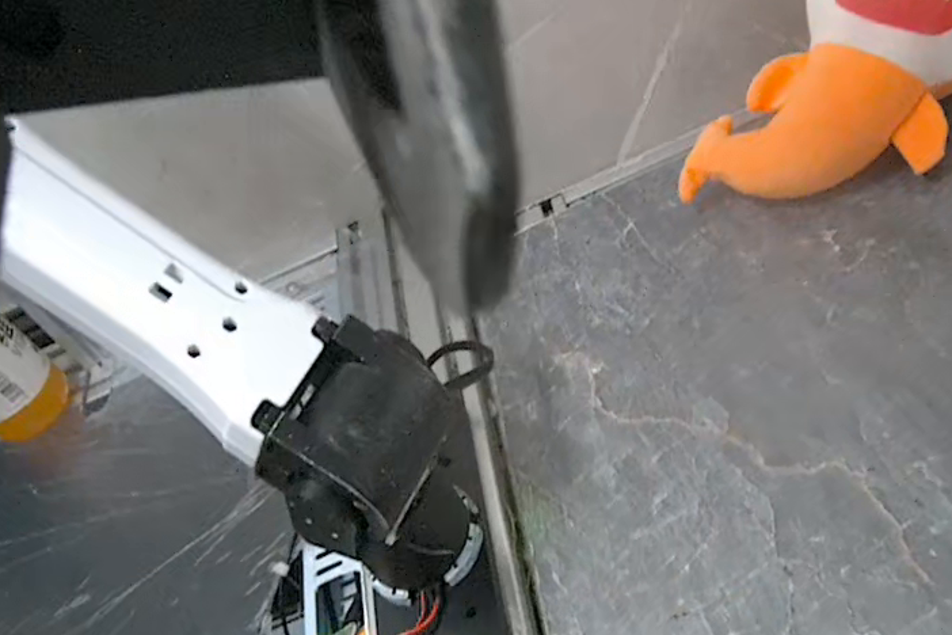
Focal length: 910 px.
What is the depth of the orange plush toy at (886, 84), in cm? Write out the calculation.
Actual size ≈ 10.2 cm
Opposite edges: (810, 30), (947, 127)
Apparent size = sqrt((947 - 810)^2 + (127 - 30)^2) = 168 px
Depth = focal length * actual size / apparent size = 910 * 10.2 / 168 = 55.2 cm
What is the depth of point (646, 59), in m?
0.688
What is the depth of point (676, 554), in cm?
47.4
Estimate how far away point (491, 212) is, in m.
0.063
